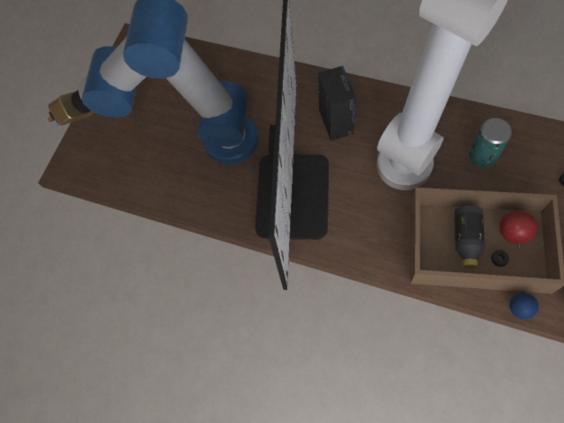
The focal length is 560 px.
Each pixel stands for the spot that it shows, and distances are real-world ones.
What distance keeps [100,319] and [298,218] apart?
1.07 m

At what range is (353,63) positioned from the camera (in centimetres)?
237.5

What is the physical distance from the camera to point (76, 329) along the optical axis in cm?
201.5

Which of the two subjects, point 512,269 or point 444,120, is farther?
point 444,120

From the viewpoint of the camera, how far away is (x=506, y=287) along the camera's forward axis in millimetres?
1192

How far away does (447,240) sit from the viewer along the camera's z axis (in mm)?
1262

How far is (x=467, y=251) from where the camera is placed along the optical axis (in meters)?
1.20

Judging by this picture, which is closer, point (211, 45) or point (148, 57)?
point (148, 57)

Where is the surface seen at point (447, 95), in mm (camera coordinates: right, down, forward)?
(318, -223, 1071)

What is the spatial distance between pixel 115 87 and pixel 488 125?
812 millimetres

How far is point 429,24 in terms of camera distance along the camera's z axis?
242.6 cm

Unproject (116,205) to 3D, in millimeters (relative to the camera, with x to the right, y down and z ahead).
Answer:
(-406, -14, 1363)

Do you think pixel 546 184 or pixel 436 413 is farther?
pixel 436 413

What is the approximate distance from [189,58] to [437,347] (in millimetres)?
1315

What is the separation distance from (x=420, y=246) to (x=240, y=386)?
0.94m

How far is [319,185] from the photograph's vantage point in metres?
1.33

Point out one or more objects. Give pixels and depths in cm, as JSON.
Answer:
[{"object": "ball", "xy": [523, 306], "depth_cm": 114.1}, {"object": "gear", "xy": [497, 261], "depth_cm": 121.9}, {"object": "can", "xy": [490, 142], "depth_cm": 122.1}, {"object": "box", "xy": [337, 102], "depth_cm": 124.4}]

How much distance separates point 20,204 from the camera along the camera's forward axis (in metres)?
2.23
